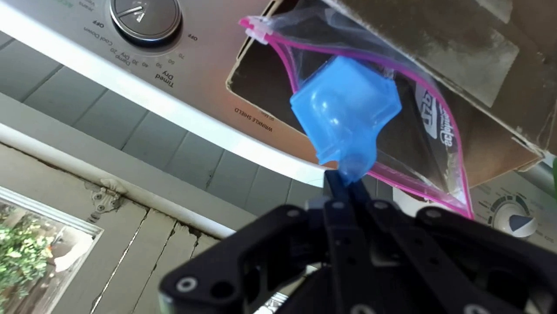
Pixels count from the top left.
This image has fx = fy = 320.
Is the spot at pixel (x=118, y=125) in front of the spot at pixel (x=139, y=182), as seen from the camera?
no
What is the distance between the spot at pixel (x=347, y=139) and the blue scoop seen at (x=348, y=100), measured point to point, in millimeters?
My estimate is 19mm.
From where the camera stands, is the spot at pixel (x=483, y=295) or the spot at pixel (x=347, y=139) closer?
The spot at pixel (x=483, y=295), it seems.
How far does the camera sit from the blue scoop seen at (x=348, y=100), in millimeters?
Close to 154mm.
